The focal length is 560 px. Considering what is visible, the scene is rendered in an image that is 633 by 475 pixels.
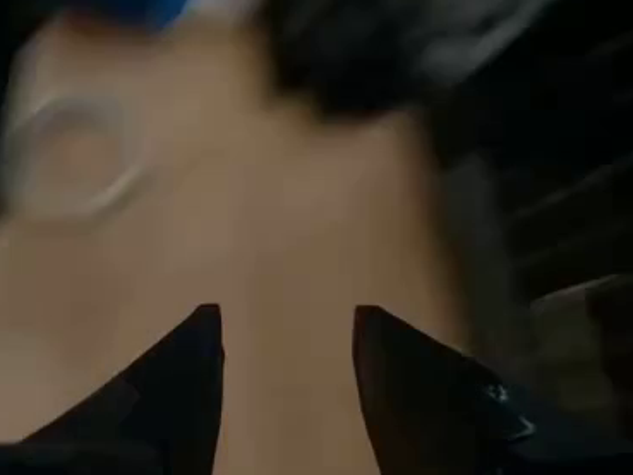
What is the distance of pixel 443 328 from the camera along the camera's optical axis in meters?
0.446

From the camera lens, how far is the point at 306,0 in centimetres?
46.1

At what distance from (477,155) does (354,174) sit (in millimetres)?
100

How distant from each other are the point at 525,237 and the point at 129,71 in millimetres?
328

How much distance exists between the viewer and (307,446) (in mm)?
387

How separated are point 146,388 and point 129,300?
0.331 m

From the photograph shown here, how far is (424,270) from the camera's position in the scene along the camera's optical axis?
0.457 m

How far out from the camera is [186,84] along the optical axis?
44.4cm

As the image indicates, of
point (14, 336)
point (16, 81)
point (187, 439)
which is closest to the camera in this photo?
point (187, 439)

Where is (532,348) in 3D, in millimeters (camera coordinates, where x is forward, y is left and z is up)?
(426, -152, -80)

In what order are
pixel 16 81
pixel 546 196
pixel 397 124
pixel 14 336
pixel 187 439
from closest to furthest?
1. pixel 187 439
2. pixel 16 81
3. pixel 14 336
4. pixel 546 196
5. pixel 397 124

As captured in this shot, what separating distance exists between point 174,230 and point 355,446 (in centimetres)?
20.0

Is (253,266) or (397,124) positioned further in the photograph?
(397,124)

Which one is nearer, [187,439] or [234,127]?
[187,439]

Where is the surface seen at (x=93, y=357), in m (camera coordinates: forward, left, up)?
(0.360, 0.151, -0.082)

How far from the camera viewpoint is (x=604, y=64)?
359 millimetres

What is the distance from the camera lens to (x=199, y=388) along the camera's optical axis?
0.246ft

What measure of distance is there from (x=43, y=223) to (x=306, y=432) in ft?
0.777

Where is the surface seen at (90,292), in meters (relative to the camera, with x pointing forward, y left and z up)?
(0.372, 0.158, -0.039)

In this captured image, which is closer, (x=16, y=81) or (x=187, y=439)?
(x=187, y=439)

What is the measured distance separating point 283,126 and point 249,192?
0.068 m

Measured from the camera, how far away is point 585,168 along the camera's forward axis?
37.9 centimetres

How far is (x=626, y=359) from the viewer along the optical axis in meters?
0.359
